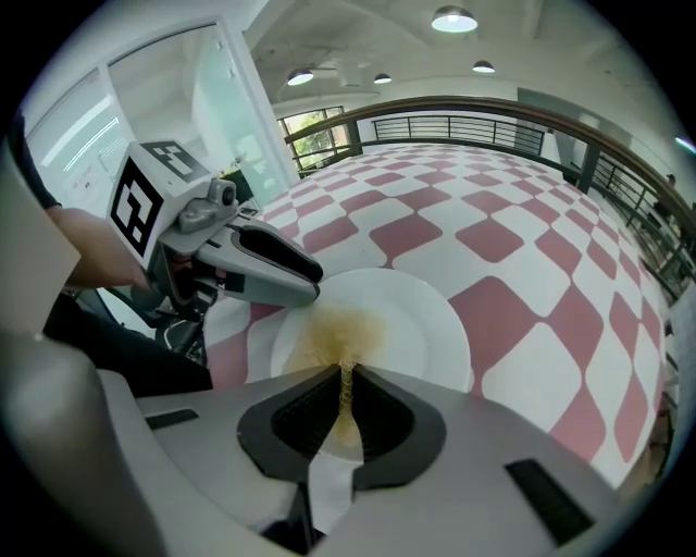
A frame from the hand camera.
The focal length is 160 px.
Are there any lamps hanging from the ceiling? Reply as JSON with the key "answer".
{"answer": "yes"}

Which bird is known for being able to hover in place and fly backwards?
The hummingbird

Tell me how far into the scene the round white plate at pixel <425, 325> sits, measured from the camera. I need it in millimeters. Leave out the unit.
115

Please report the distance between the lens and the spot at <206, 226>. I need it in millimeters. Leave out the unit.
94

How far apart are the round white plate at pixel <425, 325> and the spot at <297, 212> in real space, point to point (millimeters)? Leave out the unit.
329

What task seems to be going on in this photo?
Someone seems to be using grippers to wipe or clean a brownish stain off a dish.

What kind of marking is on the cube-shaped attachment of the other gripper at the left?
A black-and-white square fiducial marker

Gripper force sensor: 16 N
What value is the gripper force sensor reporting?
The gripper force sensor is reporting 16 N.

